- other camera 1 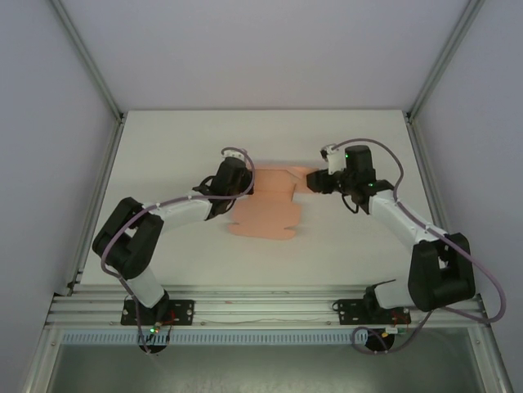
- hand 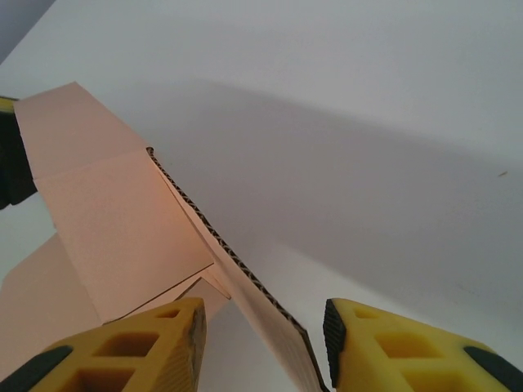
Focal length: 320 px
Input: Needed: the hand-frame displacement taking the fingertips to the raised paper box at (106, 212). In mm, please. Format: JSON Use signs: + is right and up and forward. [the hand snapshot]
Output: {"right_mm": -64, "up_mm": 11, "forward_mm": 44}
